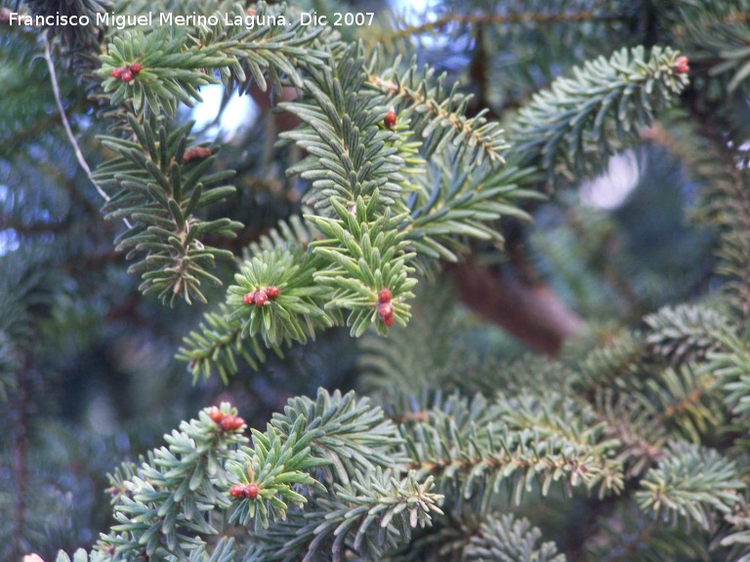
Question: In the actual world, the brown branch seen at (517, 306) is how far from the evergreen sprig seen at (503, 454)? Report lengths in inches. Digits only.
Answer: 6.9

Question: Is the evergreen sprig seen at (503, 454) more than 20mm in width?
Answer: yes

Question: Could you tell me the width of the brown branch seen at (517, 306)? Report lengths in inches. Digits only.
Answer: 1.0

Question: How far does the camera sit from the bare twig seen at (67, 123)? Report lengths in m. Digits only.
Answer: 0.372

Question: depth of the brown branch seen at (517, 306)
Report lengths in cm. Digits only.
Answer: 50.6

